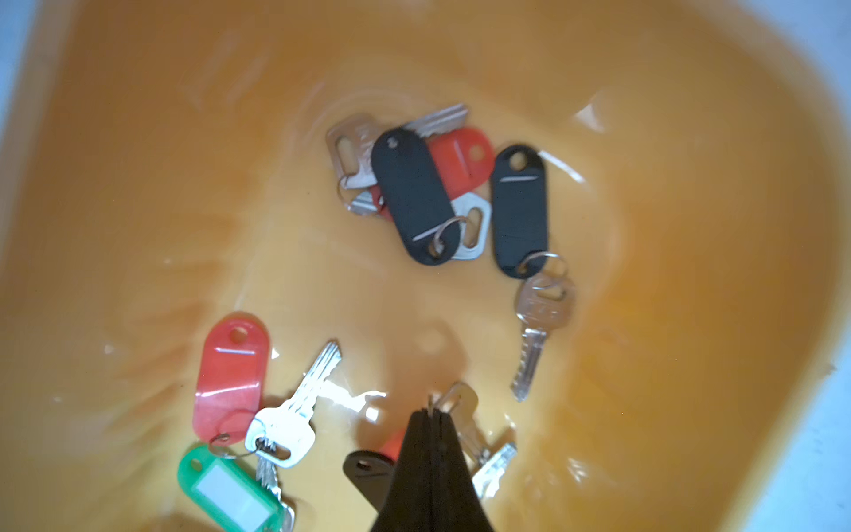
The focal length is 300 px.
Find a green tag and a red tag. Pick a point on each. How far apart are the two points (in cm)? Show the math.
Green tag: pixel (240, 505), depth ≈ 12.3 cm
Red tag: pixel (235, 359), depth ≈ 11.5 cm
Difference in the image plane ≈ 5.9 cm
Depth difference = 12.3 - 11.5 = 0.8 cm
Total distance = √(difference in the image plane² + depth difference²) = √(5.9² + 0.8²) = 6.0 cm
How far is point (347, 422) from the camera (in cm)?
12.5
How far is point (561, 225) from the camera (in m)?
0.12
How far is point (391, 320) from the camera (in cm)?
12.1
